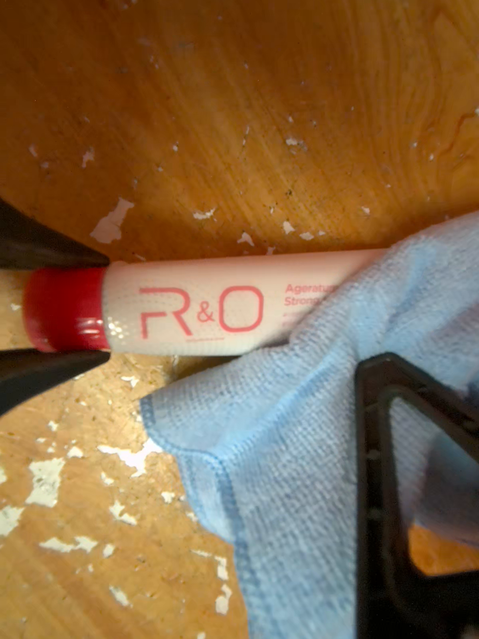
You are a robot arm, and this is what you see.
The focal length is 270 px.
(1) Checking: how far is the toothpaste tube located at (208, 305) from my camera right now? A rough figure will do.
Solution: Estimated at 83 millimetres.
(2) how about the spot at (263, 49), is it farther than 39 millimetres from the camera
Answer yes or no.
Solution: yes
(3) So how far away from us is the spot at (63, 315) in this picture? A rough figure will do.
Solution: Estimated at 79 millimetres.
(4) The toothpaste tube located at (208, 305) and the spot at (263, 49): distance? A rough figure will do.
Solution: Somewhere around 98 millimetres.
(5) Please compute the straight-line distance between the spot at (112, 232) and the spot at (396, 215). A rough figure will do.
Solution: Around 107 millimetres.
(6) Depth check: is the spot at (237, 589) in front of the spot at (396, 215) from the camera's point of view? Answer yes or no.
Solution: no
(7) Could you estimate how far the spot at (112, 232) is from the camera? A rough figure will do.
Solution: That's 102 millimetres.
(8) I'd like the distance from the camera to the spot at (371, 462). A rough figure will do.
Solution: About 79 millimetres.
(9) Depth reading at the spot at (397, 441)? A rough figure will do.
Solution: Its depth is about 83 millimetres.
